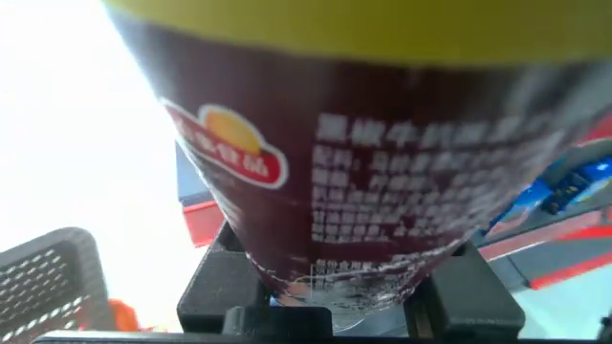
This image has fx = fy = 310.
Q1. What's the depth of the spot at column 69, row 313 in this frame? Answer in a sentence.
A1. In this image, the depth of the spot at column 69, row 313 is roughly 33.3 cm.

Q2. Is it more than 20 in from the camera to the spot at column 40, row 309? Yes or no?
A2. no

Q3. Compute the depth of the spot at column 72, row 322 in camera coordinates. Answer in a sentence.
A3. In this image, the depth of the spot at column 72, row 322 is roughly 33.2 cm.

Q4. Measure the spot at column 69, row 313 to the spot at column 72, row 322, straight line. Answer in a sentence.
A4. The Euclidean distance from the spot at column 69, row 313 to the spot at column 72, row 322 measures 1.0 cm.

